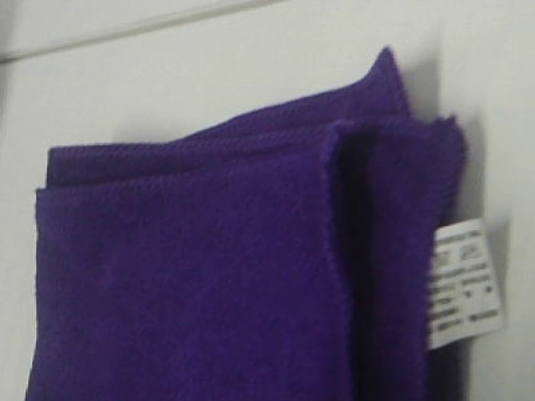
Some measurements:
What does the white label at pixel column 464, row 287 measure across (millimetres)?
17 millimetres
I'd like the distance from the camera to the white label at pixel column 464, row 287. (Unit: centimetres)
16.7 centimetres
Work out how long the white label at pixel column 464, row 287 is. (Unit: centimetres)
2.9 centimetres
